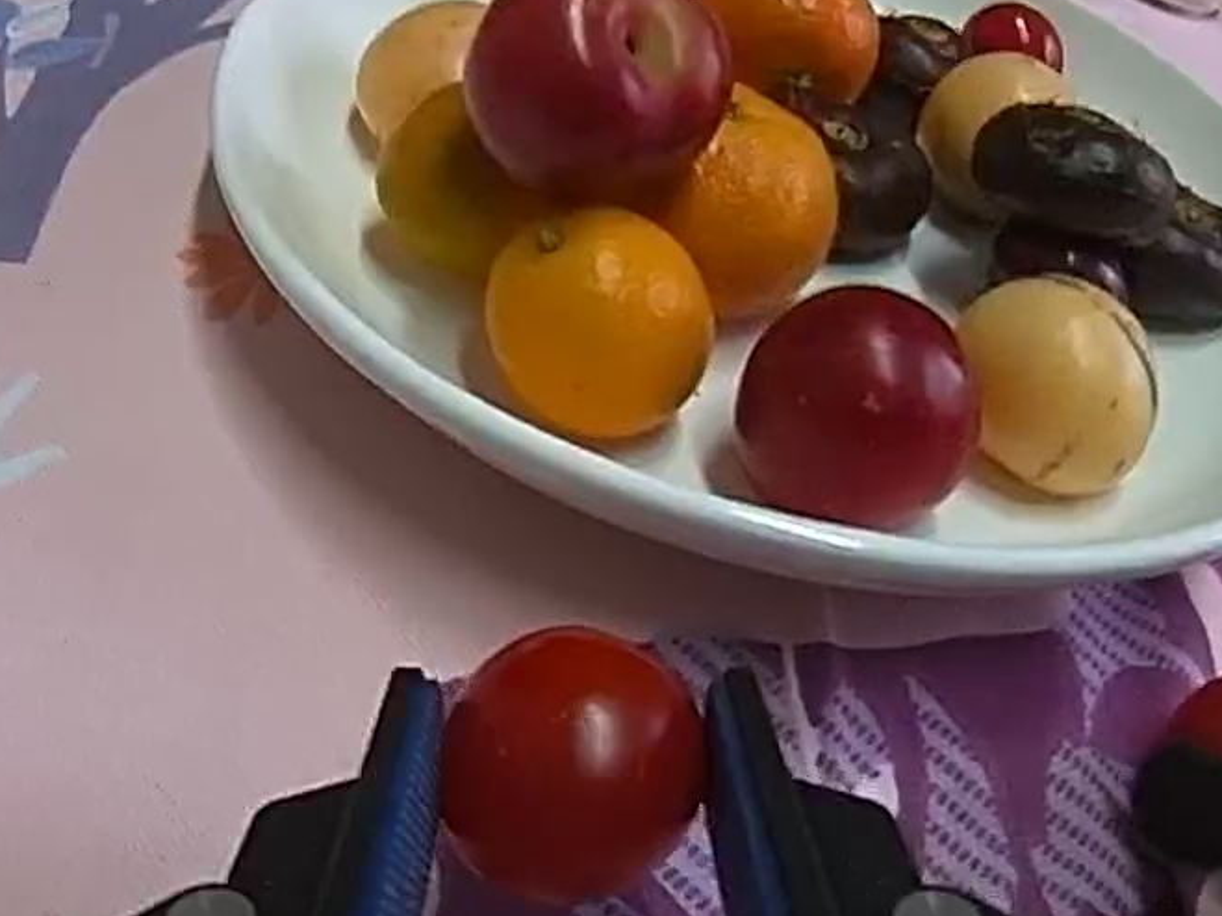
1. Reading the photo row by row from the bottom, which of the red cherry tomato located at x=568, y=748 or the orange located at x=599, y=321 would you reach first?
the red cherry tomato
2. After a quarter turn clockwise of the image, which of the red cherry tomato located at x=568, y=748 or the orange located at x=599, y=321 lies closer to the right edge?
the orange
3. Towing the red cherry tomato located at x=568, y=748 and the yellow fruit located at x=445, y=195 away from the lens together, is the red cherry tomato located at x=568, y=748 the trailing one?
yes
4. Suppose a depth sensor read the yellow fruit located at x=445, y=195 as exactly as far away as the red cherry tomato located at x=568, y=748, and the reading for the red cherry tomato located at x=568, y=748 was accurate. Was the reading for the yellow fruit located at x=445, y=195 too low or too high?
too low
